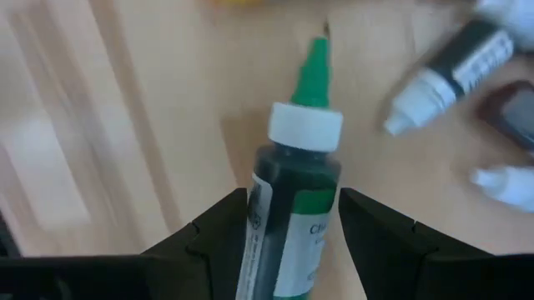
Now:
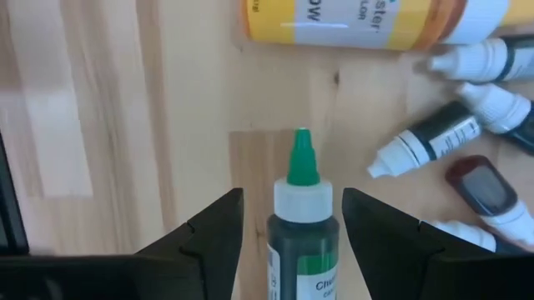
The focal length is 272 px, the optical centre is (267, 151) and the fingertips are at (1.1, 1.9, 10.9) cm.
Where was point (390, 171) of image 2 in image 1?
[410, 120]
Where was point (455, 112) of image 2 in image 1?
[479, 32]
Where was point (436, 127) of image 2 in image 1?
[460, 54]
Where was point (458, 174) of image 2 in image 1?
[495, 106]
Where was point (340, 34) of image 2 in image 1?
out of view
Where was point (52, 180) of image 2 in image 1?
[45, 207]
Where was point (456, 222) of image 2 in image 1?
[501, 166]
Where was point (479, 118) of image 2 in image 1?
[510, 32]
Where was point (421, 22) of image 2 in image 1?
out of view
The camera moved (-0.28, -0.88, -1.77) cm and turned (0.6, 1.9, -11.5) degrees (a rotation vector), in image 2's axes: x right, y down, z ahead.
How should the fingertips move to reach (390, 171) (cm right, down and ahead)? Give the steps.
In image 1: (410, 120)
Lens distortion: small
With the camera's turn undone = (410, 120) rotated by (-0.6, -1.9, 11.5) degrees = (402, 151)
Shift in y = 151 - 171 = -20 px
Pixels from centre = 151 - 151 = 0 px
Depth = (focal length × move down - pixels from centre × move ahead) / shift = (272 × (-0.88) - 0 × (-1.77)) / (-20) = (-239.36 - 0) / (-20) = -239.36 / (-20) = 12.0 cm
Right of the camera = (x - centre x) × depth / focal length = (390 - 267) × 12.0 / 272 = 5.4 cm
Down from the camera = (y - centre y) × depth / focal length = (171 - 151) × 12.0 / 272 = 0.9 cm
From the fingertips = (right, down, depth) - fingertips = (5.4, 0.9, 12.0) - (1.1, 1.9, 10.9) = (4.3, -1.0, 1.1) cm
Between the fingers? maybe
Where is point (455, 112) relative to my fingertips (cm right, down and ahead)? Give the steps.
In image 1: (479, 32)
Lens distortion: small
With the camera's turn undone = (479, 32) rotated by (-0.6, -1.9, 11.5) degrees = (483, 81)
Shift in y = 81 - 112 = -31 px
Pixels from centre = 81 - 151 = -70 px
Depth = (focal length × move down - pixels from centre × move ahead) / shift = (272 × (-0.88) - (-70) × (-1.77)) / (-31) = (-239.36 - 123.9) / (-31) = -363.26 / (-31) = 11.7 cm
Right of the camera = (x - centre x) × depth / focal length = (455 - 267) × 11.7 / 272 = 8.1 cm
Down from the camera = (y - centre y) × depth / focal length = (112 - 151) × 11.7 / 272 = -1.7 cm
From the fingertips = (right, down, depth) - fingertips = (8.1, -1.7, 11.7) - (1.1, 1.9, 10.9) = (7.0, -3.6, 0.8) cm
Between the fingers? no
